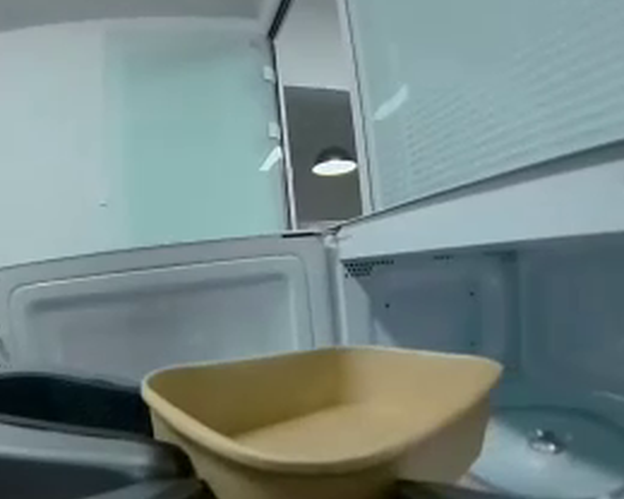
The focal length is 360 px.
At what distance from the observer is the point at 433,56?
2.432 ft

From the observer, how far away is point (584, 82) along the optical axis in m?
0.440

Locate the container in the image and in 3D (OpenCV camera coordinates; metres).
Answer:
(322, 433), at (0.005, 0.076, 0.139)

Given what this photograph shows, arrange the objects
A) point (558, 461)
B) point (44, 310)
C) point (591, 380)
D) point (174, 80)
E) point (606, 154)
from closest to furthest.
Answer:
1. point (606, 154)
2. point (558, 461)
3. point (44, 310)
4. point (591, 380)
5. point (174, 80)

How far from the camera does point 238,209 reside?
5.844 ft

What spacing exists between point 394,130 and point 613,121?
1.785ft

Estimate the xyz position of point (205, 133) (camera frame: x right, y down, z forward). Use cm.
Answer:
(-52.9, -59.4, 178.0)

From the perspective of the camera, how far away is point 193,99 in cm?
178.5

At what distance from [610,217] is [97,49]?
2.249m

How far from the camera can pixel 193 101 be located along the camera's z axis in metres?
1.783

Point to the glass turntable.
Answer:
(586, 447)

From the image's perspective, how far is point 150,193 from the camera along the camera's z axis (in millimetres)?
1664

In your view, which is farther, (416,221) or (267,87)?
(267,87)

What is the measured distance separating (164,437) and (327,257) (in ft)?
0.934

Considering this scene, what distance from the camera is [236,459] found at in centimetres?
7.7

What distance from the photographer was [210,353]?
1.098 ft

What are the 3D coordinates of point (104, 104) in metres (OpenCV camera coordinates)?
(-1.023, -0.755, 1.648)

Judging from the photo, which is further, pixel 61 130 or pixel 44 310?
pixel 61 130

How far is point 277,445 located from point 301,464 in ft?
0.220
